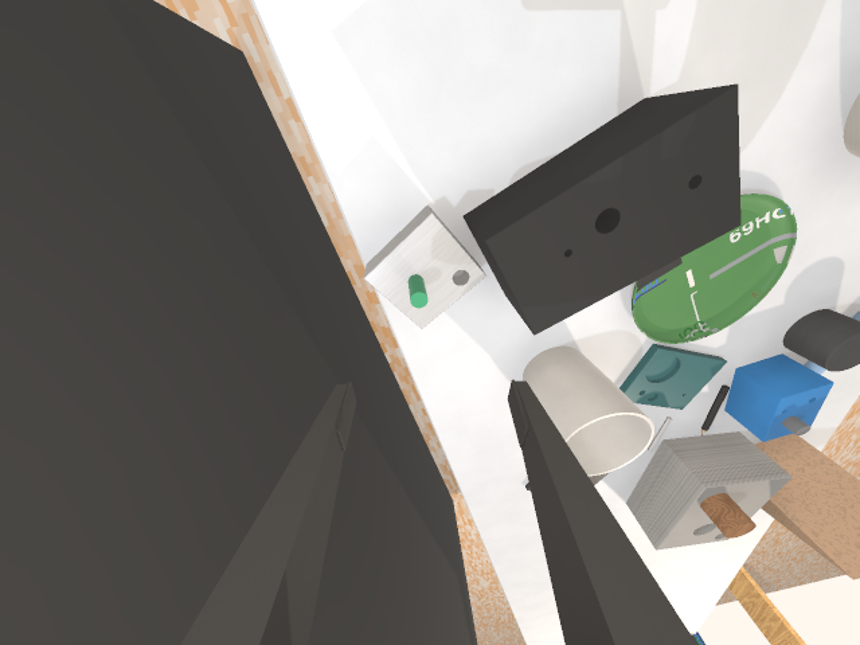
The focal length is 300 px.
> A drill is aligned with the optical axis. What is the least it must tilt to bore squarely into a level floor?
32 degrees
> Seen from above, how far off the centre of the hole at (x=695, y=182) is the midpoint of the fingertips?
16.9cm
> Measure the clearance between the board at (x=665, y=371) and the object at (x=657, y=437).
2.1cm
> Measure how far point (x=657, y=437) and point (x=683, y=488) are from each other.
6.4cm
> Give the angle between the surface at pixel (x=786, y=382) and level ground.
90 degrees
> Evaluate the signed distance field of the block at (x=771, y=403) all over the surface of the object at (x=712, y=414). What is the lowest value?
0.7cm
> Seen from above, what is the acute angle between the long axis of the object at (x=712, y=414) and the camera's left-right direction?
81 degrees
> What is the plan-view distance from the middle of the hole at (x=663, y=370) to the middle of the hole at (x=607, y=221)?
23.1cm
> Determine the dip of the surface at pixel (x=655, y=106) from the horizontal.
90 degrees
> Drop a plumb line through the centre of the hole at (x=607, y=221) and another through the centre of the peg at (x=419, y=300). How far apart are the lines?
12.0cm
